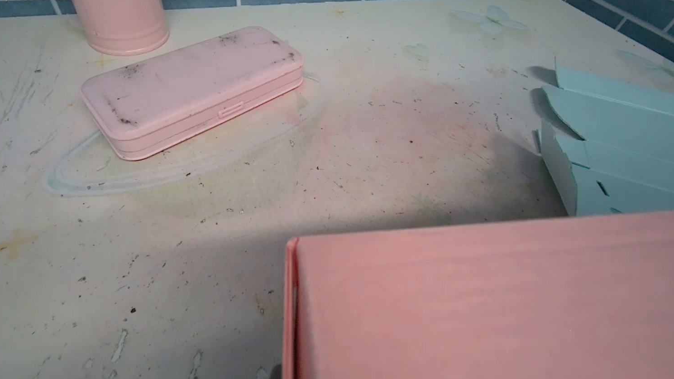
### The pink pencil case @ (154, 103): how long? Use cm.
19.9 cm or so.

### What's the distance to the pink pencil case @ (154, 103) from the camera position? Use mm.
Around 258 mm.

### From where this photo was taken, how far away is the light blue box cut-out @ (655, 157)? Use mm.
Around 313 mm.

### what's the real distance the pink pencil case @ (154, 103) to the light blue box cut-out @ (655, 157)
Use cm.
49.4 cm

